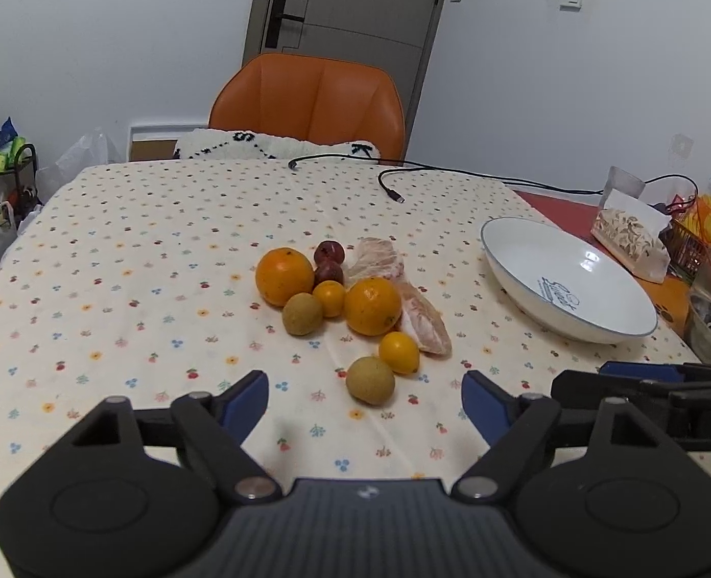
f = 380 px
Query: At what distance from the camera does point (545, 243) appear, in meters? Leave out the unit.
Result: 0.41
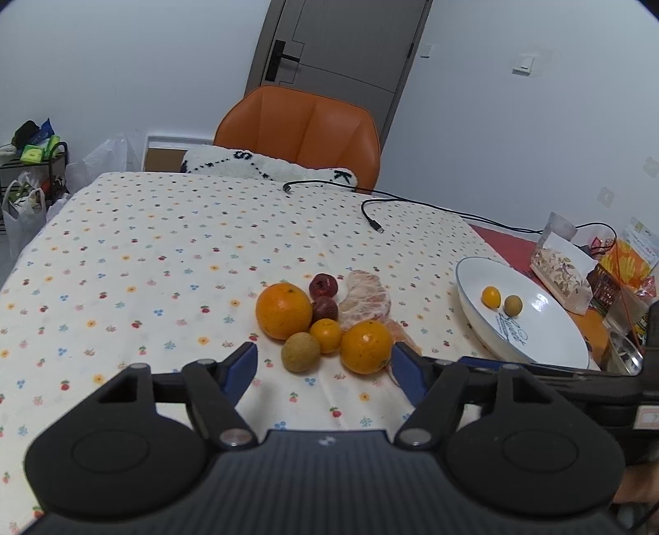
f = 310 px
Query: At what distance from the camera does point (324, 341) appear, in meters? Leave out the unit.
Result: 0.22
